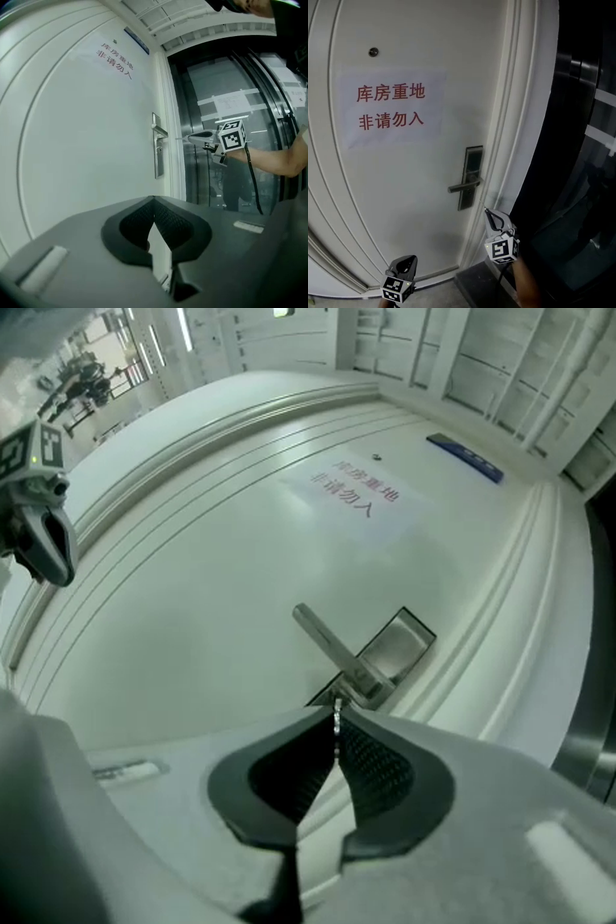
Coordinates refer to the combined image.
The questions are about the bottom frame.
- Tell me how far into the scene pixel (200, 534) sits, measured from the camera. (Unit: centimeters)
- Roughly 37.2 cm.
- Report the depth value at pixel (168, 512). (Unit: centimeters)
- Roughly 41.3 cm.
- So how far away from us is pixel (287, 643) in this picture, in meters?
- Roughly 0.284 m.
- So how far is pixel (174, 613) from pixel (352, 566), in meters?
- Roughly 0.314 m.
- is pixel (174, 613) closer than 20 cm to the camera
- No.
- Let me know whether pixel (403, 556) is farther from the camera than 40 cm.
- No.
